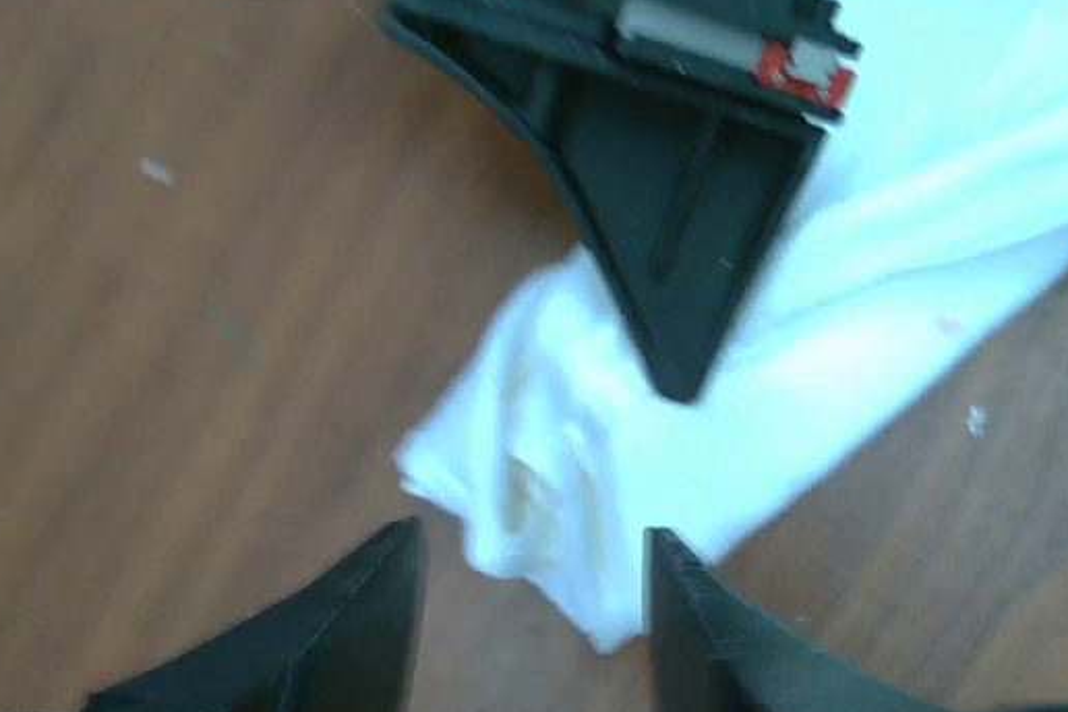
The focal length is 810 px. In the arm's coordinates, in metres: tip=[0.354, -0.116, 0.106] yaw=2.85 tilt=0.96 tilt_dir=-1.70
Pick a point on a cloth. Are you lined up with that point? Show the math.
Cloth: at (1040, 96)
Where the gripper would land if lowered vertically: (602, 529)
Error right in the image ≈ 0.118 m
Error up in the image ≈ 0.117 m
Image right, in the arm's axes = (cos(yaw), sin(yaw)) = (cos(2.85), sin(2.85)) = (-0.958, 0.287)
Image up, in the arm's axes = (-sin(yaw), cos(yaw)) = (-0.287, -0.958)
Move = error right · image right + error up · image up = 0.118 · (-0.958, 0.287) + 0.117 · (-0.287, -0.958) = (-0.147, -0.078) m
New position = tip + move = (0.354, -0.116) + (-0.147, -0.078) = (0.207, -0.194) m
Distance to move = √((-0.147)² + (-0.078)²) = 0.166 m
Lined up (within 0.02 m)? 0.166 ≥ 0.02, so no
